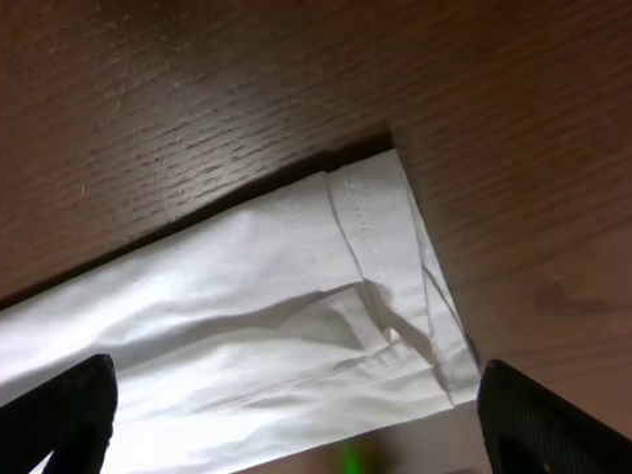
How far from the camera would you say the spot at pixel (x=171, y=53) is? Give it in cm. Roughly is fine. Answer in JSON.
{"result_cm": 13}

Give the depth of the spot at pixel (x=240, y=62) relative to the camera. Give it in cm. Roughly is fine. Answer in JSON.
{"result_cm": 13}

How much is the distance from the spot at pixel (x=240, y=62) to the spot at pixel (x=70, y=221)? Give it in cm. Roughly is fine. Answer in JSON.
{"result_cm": 9}

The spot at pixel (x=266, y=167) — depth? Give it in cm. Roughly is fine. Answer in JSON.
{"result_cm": 16}

